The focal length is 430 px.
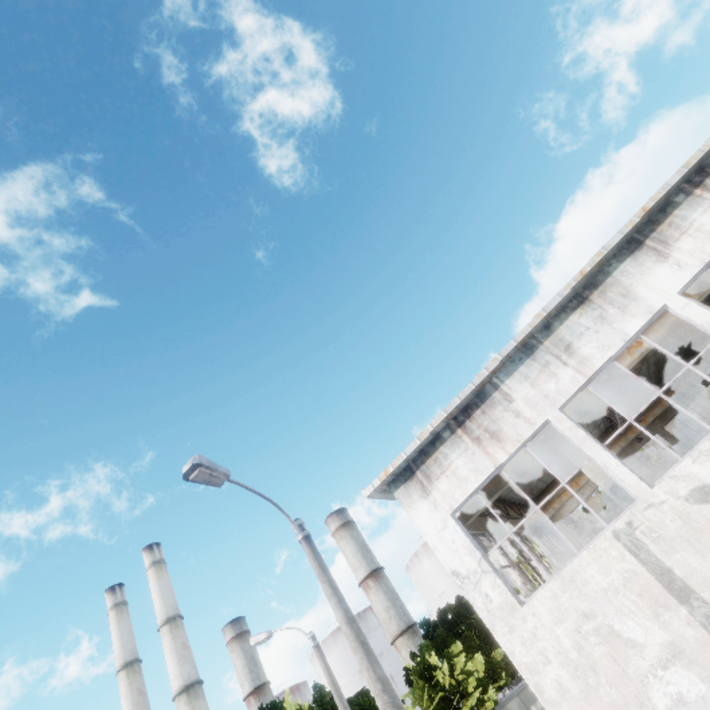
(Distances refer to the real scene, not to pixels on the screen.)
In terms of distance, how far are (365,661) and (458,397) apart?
690cm

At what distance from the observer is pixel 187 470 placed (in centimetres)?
824

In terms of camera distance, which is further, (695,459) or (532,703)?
(532,703)

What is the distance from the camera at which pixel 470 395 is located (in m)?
12.5

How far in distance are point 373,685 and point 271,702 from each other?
2457 centimetres

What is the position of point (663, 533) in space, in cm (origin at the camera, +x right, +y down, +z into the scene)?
(673, 387, 943)

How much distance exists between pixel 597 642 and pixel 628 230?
9962 mm

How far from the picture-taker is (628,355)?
13.4 m

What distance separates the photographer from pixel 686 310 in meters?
10.4

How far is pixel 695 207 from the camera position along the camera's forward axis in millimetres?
11022

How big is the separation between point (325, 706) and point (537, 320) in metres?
25.2

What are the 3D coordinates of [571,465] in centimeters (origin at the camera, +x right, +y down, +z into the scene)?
(1354, 683, 2694)

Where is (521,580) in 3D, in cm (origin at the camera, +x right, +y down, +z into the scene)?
(572, 768, 1493)

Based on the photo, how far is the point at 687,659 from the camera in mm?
8665

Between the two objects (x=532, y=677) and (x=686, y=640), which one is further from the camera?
(x=532, y=677)

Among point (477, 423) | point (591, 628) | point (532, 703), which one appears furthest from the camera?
point (532, 703)

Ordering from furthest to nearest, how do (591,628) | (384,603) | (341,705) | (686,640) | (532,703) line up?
(384,603) > (532,703) > (341,705) > (591,628) > (686,640)

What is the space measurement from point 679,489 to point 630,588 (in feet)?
7.93

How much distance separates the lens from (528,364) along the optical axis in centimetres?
1211

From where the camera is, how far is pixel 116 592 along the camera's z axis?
163ft

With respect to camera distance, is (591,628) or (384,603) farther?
(384,603)

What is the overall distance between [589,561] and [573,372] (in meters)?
4.52

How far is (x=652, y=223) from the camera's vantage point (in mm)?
11464
